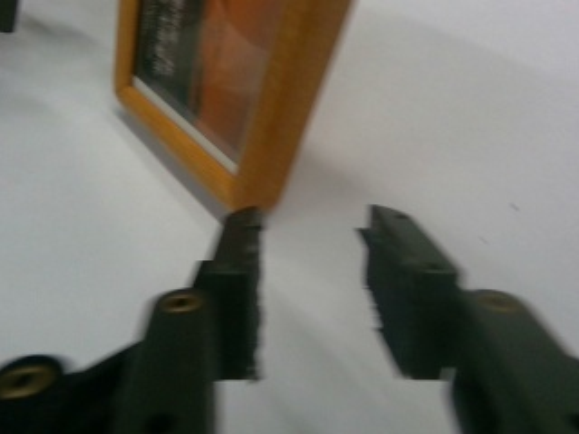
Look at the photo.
Let me know the depth of the point at 362,219. In mm, please. A rough figure will do. 173
Let me know the depth of the point at 248,196. In mm, please. A rough figure will do. 162
Let me know the depth of the point at 397,263. In mm, please. A rough figure will do. 78
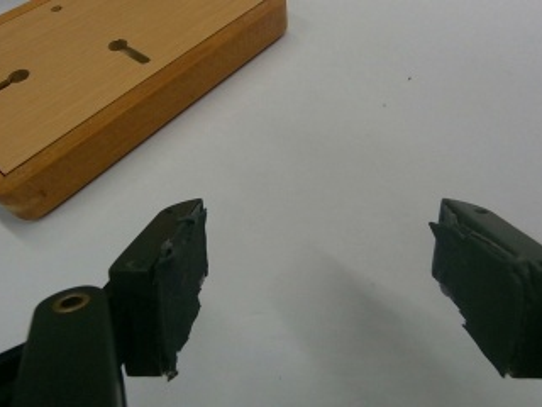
Let me know the depth of the point at 126,133. In mm, please. A rough figure will do. 167
Let me know the depth of the point at 324,370. In mm, please. A rough figure will do. 118
Let me know the depth of the point at 298,209. In mm, please. A rough figure will do. 152
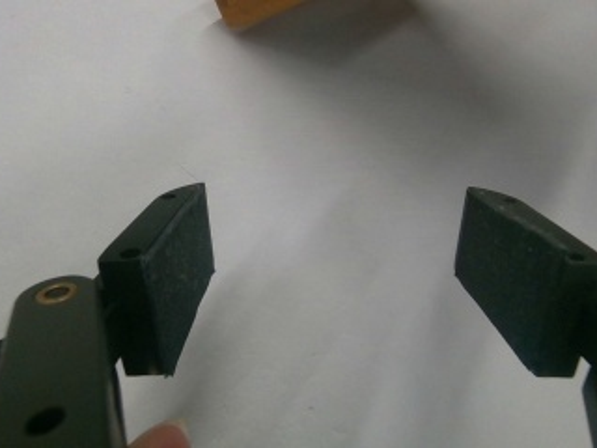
Let me know the depth of the point at 489,92. In mm, please. A rough figure will do. 198
Let me know the depth of the point at 506,385. In mm, please. A rough figure will do. 126
Let me know the depth of the point at 97,64. In mm, please. A rough figure will do. 169
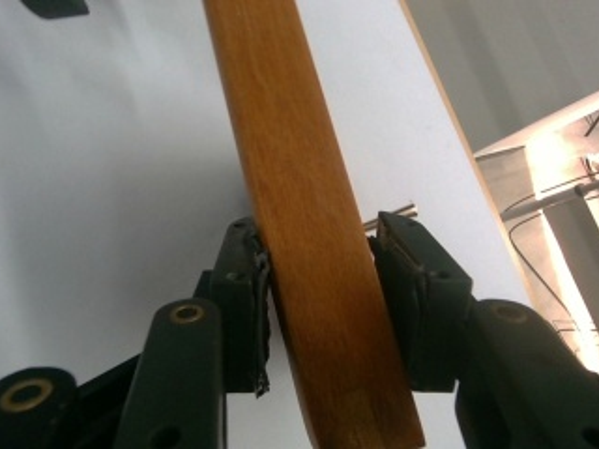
Let me know the depth of the point at 586,339. In mm, please. A rough figure will do. 2131
Let me know the depth of the point at 405,335. In mm, please. A rough figure will do. 84
Let me know the depth of the point at 375,358. In mm, please. A rough figure will do. 84
